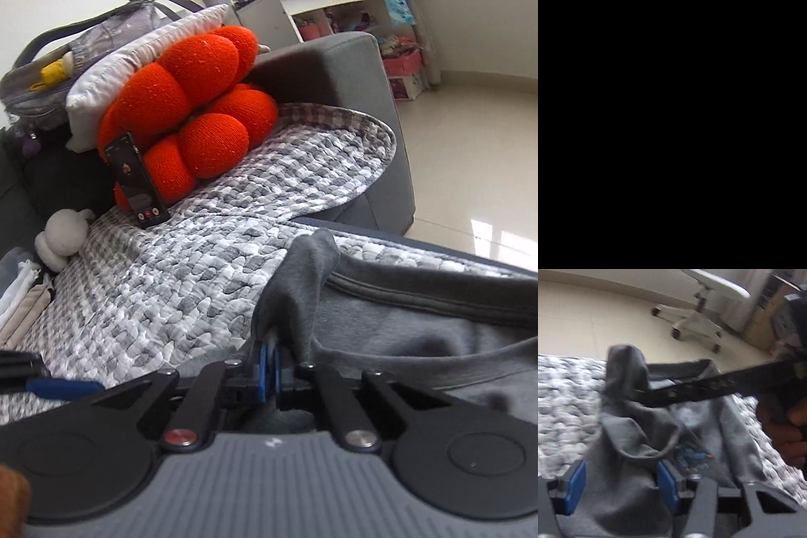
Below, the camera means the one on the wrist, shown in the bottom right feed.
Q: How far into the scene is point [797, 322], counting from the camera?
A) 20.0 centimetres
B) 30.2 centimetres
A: A) 20.0 centimetres
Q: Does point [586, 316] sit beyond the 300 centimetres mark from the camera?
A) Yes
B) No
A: B) No
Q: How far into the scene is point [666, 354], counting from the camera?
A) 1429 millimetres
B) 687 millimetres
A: A) 1429 millimetres
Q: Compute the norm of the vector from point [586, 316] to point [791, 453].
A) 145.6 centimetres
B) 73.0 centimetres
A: A) 145.6 centimetres
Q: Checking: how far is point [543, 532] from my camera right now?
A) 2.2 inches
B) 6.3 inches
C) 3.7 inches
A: A) 2.2 inches
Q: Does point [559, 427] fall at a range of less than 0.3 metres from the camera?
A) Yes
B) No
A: A) Yes
